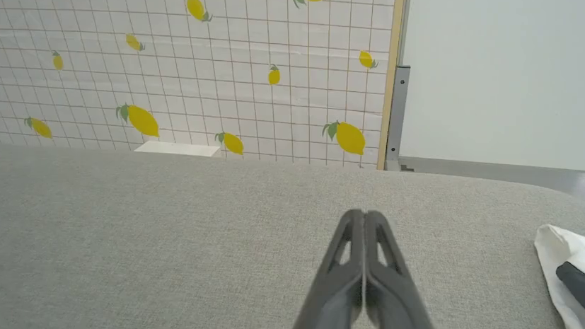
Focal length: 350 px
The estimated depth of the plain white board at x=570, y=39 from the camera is 0.86 metres.
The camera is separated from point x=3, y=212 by 0.38 metres.
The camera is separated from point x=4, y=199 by 0.41 metres.
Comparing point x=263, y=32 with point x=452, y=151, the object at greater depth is point x=452, y=151.
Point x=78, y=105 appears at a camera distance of 1.11 metres.
